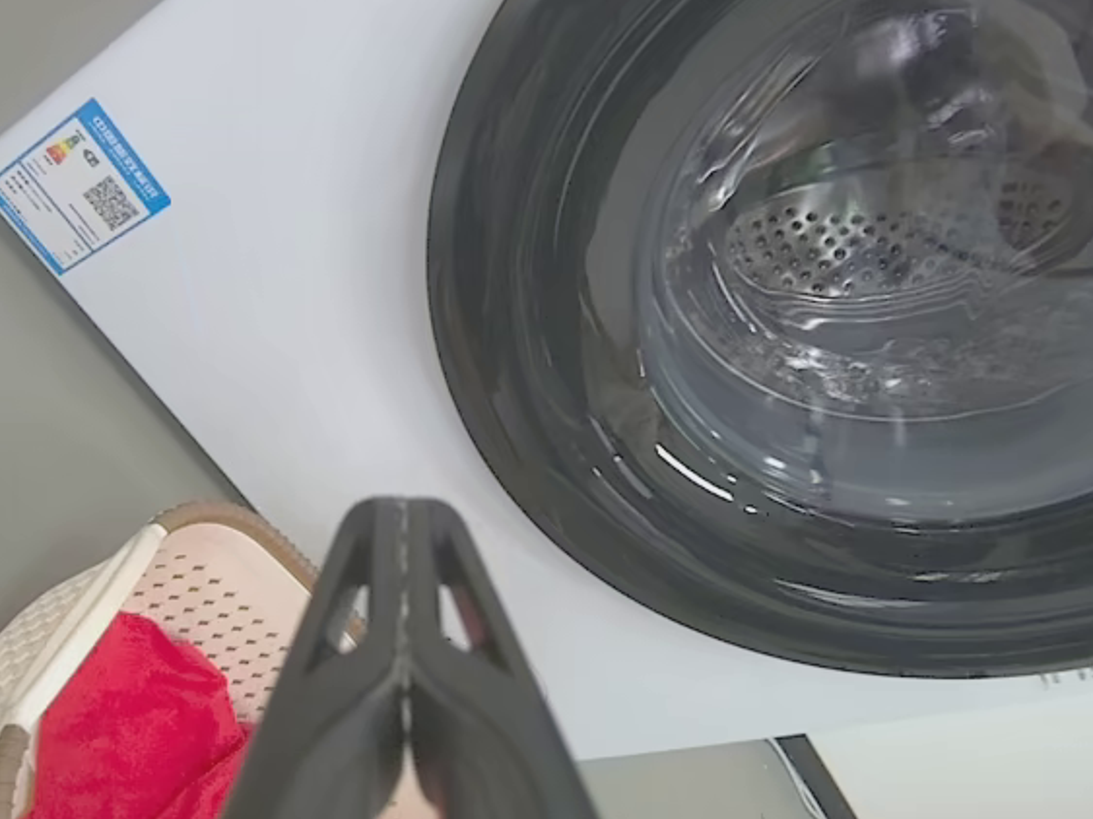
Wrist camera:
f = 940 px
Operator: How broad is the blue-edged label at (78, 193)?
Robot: About 2.5 inches, judging by the image.
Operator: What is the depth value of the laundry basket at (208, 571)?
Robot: It's about 20.0 inches away.
